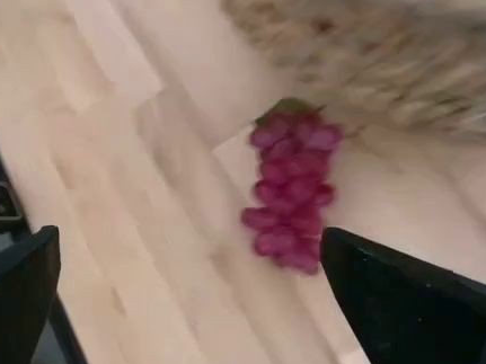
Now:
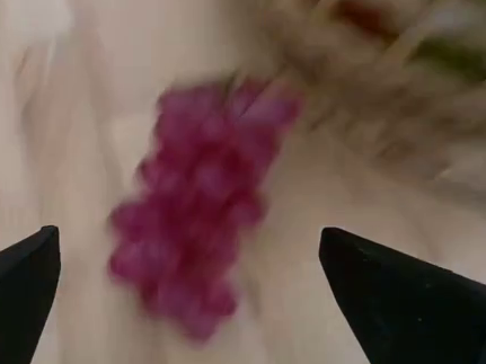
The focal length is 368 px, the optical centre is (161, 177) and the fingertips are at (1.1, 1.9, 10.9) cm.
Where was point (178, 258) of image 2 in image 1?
[292, 238]
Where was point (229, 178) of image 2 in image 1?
[309, 184]
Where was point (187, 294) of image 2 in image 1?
[301, 255]
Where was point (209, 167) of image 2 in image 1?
[296, 184]
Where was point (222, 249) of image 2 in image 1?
[315, 223]
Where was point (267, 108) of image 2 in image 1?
[321, 138]
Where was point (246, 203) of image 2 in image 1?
[323, 194]
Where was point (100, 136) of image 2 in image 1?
[211, 160]
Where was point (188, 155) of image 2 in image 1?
[280, 175]
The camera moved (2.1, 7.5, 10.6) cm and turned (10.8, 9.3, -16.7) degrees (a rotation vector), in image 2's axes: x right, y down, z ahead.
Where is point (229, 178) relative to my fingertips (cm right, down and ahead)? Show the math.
Same point in image 1: (309, 184)
Lens distortion: small
Without the rotation = (309, 184) rotated by (-10.8, -9.3, 16.7) degrees = (229, 285)
Parallax in y = 285 - 178 = 107 px
Pixels from centre = 285 - 177 = 108 px
Depth = (focal length · move down - pixels from centre · move ahead) / parallax = (368 · 7.5 - 108 · 10.6) / 107 = (2760 - 1144.8) / 107 = 1615.2 / 107 = 15.1 cm
Right of the camera = (x - centre x) · depth / focal length = (229 - 161) · 15.1 / 368 = 2.8 cm
Down from the camera = (y - centre y) · depth / focal length = (178 - 177) · 15.1 / 368 = 0.0 cm
From the fingertips = (right, down, depth) - fingertips = (2.8, 0.0, 15.1) - (1.1, 1.9, 10.9) = (1.7, -1.9, 4.2) cm
Between the fingers? no
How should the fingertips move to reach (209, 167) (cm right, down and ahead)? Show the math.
Same point in image 1: (296, 184)
Lens distortion: small
Without the rotation = (296, 184) rotated by (-10.8, -9.3, 16.7) degrees = (218, 282)
Parallax in y = 282 - 167 = 115 px
Pixels from centre = 282 - 177 = 105 px
Depth = (focal length · move down - pixels from centre · move ahead) / parallax = (368 · 7.5 - 105 · 10.6) / 115 = (2760 - 1113) / 115 = 1647 / 115 = 14.3 cm
Right of the camera = (x - centre x) · depth / focal length = (209 - 161) · 14.3 / 368 = 1.9 cm
Down from the camera = (y - centre y) · depth / focal length = (167 - 177) · 14.3 / 368 = -0.4 cm
From the fingertips = (right, down, depth) - fingertips = (1.9, -0.4, 14.3) - (1.1, 1.9, 10.9) = (0.8, -2.3, 3.4) cm
Between the fingers? no
